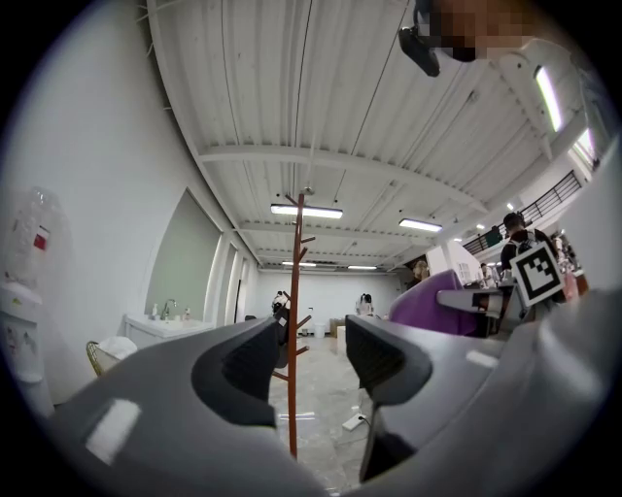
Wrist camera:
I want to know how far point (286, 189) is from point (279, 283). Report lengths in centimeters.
330.0 cm
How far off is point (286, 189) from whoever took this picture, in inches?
88.0 in
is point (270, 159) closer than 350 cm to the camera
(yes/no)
yes
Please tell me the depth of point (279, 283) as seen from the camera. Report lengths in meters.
4.655 m
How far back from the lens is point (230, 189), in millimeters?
2158 mm
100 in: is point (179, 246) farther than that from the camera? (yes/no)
no
